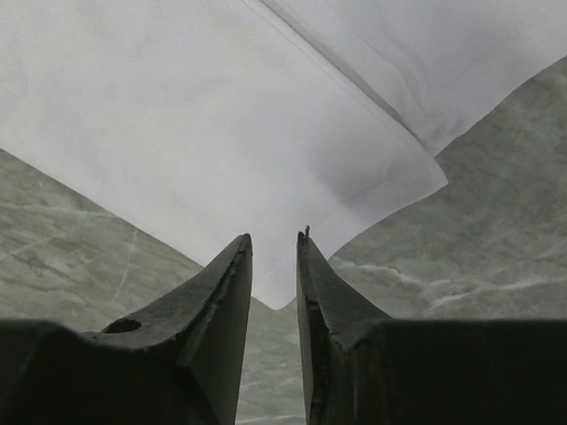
### camera to the spot at x=359, y=239 distance pls
Use centimetres. Roughly is fine.
22 centimeters

### What's the camera's distance to the spot at x=211, y=129, in centimetres? Roughly is fine.
18 centimeters

### Is the separation between the spot at x=135, y=330 and the camera under 18 centimeters?
yep

### Please report the distance between the lens and the spot at x=241, y=296. Use centimetres. Roughly is fine.
14 centimeters

